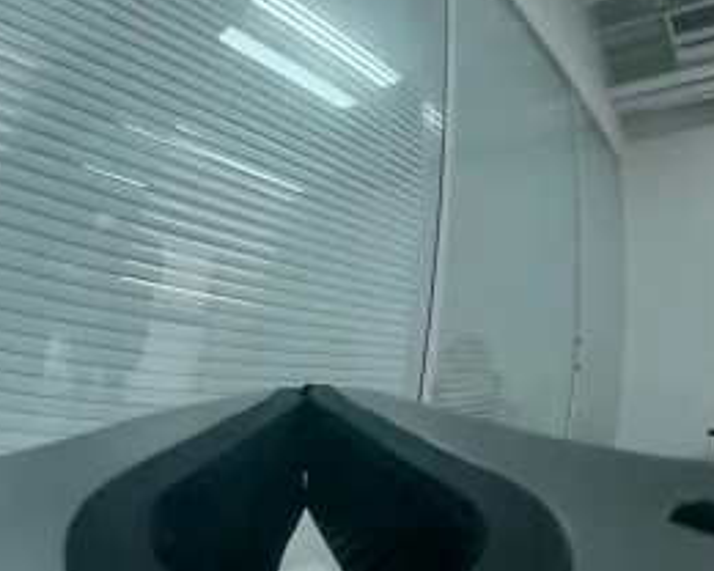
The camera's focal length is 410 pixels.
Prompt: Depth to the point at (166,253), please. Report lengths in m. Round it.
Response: 0.49

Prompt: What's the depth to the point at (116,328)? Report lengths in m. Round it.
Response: 0.45

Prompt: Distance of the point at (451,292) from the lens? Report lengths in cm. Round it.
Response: 89

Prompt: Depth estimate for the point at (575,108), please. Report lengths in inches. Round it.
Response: 64

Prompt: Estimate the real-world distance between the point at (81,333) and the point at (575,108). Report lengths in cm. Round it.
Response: 195

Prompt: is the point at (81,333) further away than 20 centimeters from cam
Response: Yep.

